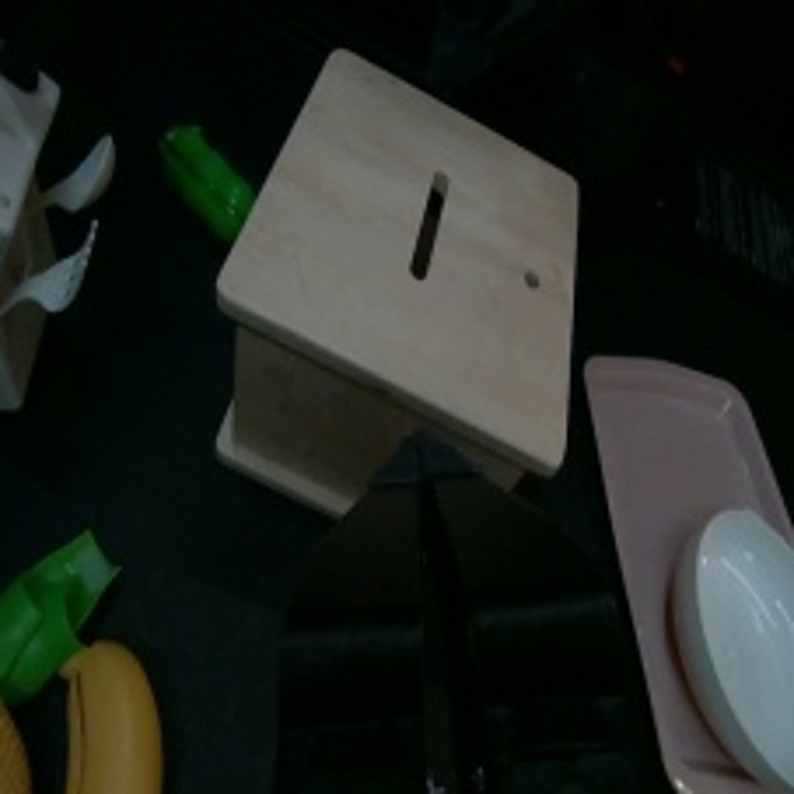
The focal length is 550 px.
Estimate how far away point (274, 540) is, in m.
0.289
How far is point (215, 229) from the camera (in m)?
0.357
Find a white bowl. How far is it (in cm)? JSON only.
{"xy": [771, 634], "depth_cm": 31.9}
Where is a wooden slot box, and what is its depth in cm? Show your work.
Position in the image: (397, 257)
Opposite edges: (242, 235), (567, 398)
Size in pixels = sqrt((567 - 242)**2 + (398 - 235)**2) = 364 px
Physical size ~ 14.8 cm
Distance from the camera = focal length * physical size / size in pixels = 550 * 14.8 / 364 = 22.4 cm
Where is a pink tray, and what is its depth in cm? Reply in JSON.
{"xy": [655, 592], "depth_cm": 32.8}
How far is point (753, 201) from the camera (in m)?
0.564
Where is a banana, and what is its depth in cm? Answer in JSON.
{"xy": [103, 739], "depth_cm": 21.0}
